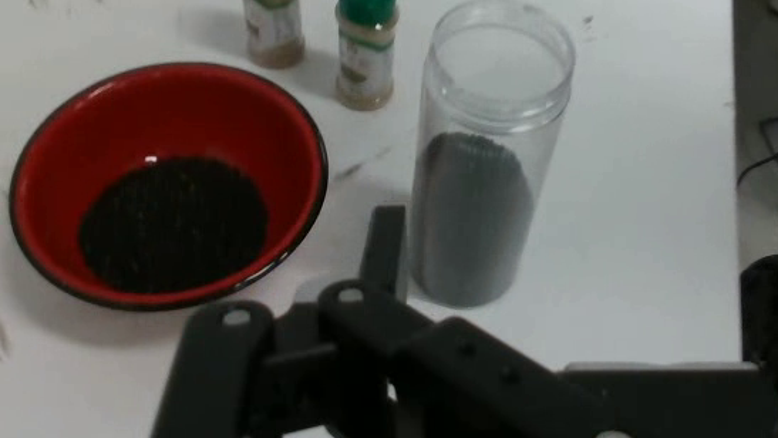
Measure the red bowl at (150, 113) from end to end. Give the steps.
Physical span ≈ 15.5 cm
Opposite edges: (12, 187), (326, 187)
Span in the image = 326 − 12 = 314 px
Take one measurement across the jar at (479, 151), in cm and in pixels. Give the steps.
Physical span ≈ 6.0 cm
Opposite edges: (419, 143), (548, 162)
Span in the image = √((548 − 419)² + (162 − 143)²) = 130 px
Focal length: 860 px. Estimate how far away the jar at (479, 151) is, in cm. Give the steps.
Depth = focal length × physical span / span in the image = 860 × 6.0 / 130 = 39.7 cm
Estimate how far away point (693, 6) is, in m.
0.653
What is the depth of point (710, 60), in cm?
61.8
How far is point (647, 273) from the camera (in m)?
0.506
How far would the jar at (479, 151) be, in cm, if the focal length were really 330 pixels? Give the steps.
Depth = focal length × physical span / span in the image = 330 × 6.0 / 130 = 15.2 cm
